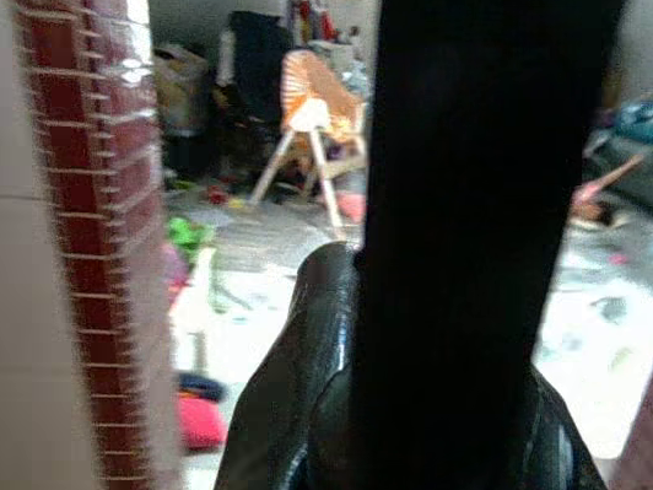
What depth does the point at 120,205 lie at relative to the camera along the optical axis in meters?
0.555

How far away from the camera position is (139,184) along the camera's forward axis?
61.6 cm

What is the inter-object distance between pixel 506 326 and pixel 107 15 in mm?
556

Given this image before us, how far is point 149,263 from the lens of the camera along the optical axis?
67.3 centimetres

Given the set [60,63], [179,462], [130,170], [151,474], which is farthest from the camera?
[179,462]

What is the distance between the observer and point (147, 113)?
0.641m

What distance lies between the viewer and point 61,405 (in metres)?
0.651

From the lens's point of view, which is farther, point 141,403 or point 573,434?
point 141,403

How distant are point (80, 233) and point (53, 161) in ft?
0.260

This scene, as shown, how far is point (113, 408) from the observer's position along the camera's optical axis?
651mm

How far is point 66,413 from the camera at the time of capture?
0.657 m

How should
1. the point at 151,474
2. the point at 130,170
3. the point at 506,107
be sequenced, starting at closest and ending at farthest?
the point at 506,107
the point at 130,170
the point at 151,474

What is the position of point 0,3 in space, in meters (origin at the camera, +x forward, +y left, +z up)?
(0.446, 0.274, 0.204)

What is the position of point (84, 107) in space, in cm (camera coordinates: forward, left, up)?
(48.6, 22.7, 12.8)

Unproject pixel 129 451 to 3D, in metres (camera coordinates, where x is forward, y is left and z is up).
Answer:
(0.682, 0.265, -0.278)

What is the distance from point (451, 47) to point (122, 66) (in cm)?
57.3

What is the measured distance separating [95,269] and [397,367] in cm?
57.3

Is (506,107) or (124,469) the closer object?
(506,107)

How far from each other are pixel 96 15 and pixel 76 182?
15.9 centimetres

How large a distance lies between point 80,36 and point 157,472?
0.597m

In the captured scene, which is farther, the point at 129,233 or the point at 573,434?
the point at 129,233

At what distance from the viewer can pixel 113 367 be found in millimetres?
621

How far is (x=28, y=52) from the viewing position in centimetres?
46.4
